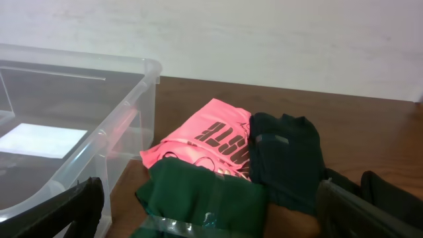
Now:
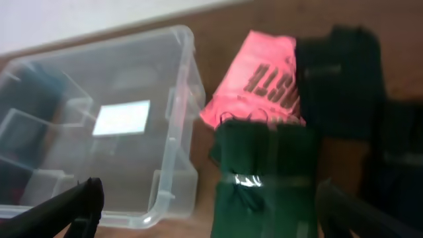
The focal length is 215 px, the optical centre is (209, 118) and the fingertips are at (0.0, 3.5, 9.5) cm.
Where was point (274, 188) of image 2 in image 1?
out of view
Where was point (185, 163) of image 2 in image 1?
[104, 198]
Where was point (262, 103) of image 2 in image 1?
[212, 153]
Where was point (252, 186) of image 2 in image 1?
[181, 235]
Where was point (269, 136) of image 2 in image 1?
[214, 182]
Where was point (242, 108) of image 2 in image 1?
[189, 153]
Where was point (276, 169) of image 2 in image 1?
[216, 221]
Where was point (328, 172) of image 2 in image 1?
out of view
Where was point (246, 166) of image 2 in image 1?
[180, 211]
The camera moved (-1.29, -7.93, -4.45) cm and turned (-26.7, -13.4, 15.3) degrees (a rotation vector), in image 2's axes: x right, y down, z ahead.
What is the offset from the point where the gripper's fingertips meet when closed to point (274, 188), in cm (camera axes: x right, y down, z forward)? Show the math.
Match in image 1: out of view, so can't triangulate
Depth by eye: about 26.5 cm
Right of the camera = (x - centre x) * depth / focal length = (274 - 209) * 26.5 / 215 = 8.0 cm
Down from the camera = (y - centre y) * depth / focal length = (188 - 118) * 26.5 / 215 = 8.6 cm
Offset = (right, down, depth) - fingertips = (8.0, 8.6, 26.5) - (0.0, 3.5, 9.5) = (8.0, 5.1, 17.0) cm
Between the fingers? no
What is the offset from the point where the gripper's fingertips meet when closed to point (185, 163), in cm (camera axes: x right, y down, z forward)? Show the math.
Match in image 1: (104, 198)
Lens distortion: small
Without the rotation = (104, 198) rotated by (26.7, 13.4, -15.3) degrees = (175, 108)
Parallax in y = 108 - 163 = -55 px
Pixels from centre = 108 - 118 = -10 px
Depth = (focal length * move down - pixels from centre * move ahead) / parallax = (215 * (-7.93) - (-10) * (-4.45)) / (-55) = (-1704.95 - 44.5) / (-55) = -1749.45 / (-55) = 31.8 cm
Right of the camera = (x - centre x) * depth / focal length = (185 - 209) * 31.8 / 215 = -3.5 cm
Down from the camera = (y - centre y) * depth / focal length = (163 - 118) * 31.8 / 215 = 6.7 cm
Offset = (right, down, depth) - fingertips = (-3.5, 6.7, 31.8) - (0.0, 3.5, 9.5) = (-3.5, 3.2, 22.3) cm
Between the fingers? no
